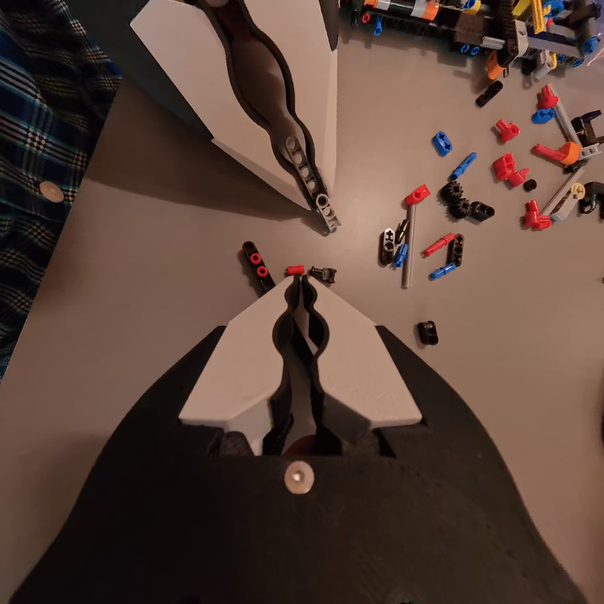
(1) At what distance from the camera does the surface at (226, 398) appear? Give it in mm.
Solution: The camera is 68 millimetres from the surface at (226, 398).
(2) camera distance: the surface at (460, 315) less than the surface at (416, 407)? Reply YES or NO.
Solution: NO
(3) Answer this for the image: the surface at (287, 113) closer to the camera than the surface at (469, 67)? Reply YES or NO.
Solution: YES
